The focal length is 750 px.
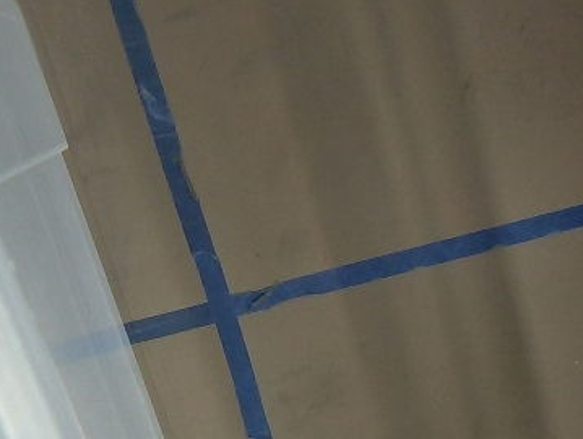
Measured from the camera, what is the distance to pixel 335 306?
327mm

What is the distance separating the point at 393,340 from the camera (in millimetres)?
329

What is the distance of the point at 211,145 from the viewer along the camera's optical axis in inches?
12.39

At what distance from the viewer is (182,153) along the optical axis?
0.316m

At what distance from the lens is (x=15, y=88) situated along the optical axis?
31.0cm

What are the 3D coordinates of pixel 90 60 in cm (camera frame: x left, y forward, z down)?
(7.8, 30.9, -6.2)

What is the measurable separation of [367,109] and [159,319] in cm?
12.6

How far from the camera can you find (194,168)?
1.039ft

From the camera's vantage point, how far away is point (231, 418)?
33.8 cm

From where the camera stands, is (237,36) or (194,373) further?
(194,373)

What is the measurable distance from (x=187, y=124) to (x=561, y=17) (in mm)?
158

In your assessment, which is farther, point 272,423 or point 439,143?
point 272,423

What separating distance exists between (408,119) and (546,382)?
5.38 inches

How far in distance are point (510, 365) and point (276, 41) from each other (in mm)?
174

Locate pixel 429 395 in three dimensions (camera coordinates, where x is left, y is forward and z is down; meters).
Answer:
(-0.063, 0.334, 0.080)

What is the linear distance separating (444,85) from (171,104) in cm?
11.1

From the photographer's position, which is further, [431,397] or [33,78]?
[431,397]

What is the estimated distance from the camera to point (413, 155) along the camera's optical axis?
313 millimetres

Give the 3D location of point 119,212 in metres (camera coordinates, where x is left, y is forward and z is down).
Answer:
(0.071, 0.321, -0.003)

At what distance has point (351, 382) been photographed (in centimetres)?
33.4
